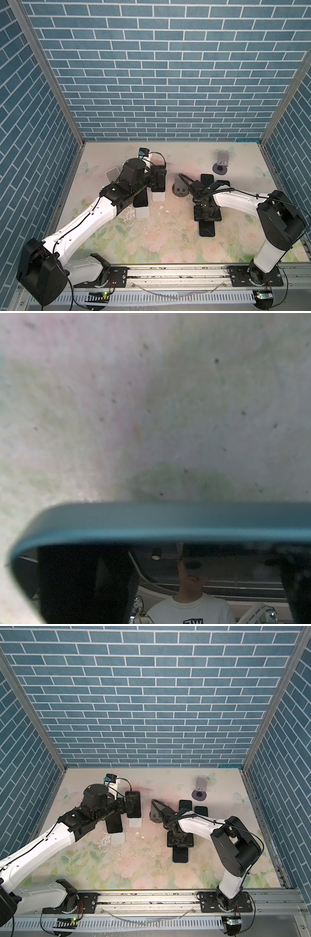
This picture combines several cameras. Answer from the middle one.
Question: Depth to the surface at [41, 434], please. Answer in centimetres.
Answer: 7.6 cm

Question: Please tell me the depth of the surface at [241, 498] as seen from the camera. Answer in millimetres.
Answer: 78 mm

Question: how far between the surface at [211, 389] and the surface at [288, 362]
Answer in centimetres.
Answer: 2.2 cm

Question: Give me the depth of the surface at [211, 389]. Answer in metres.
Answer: 0.066 m

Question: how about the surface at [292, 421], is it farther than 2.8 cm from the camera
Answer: yep

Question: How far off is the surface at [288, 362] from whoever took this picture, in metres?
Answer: 0.061 m

